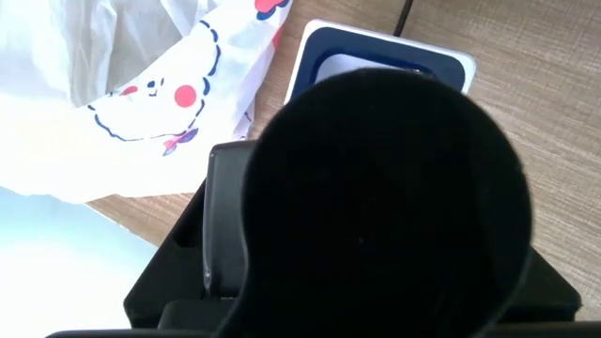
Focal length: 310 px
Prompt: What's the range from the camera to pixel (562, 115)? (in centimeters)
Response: Approximately 19.9cm.

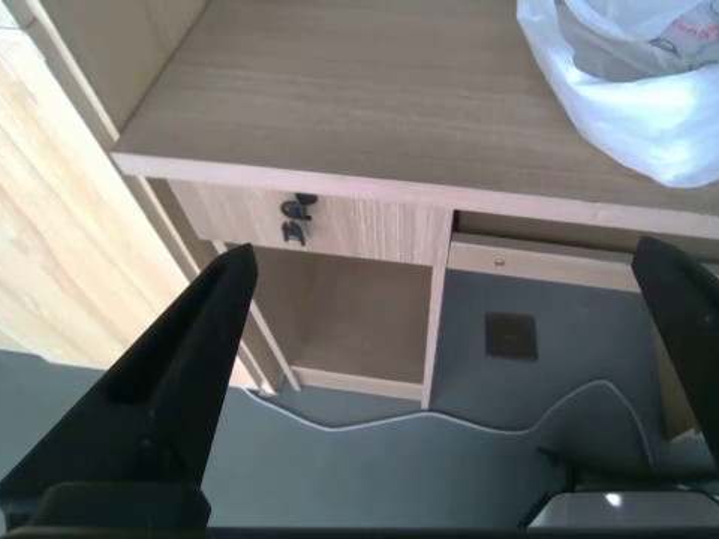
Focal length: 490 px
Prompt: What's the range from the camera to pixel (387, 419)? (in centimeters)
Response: Approximately 99.9cm.

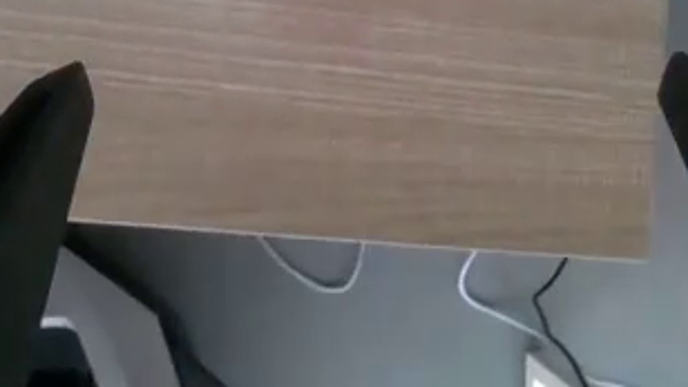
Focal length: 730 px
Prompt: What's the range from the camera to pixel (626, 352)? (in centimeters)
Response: Approximately 110.4cm.

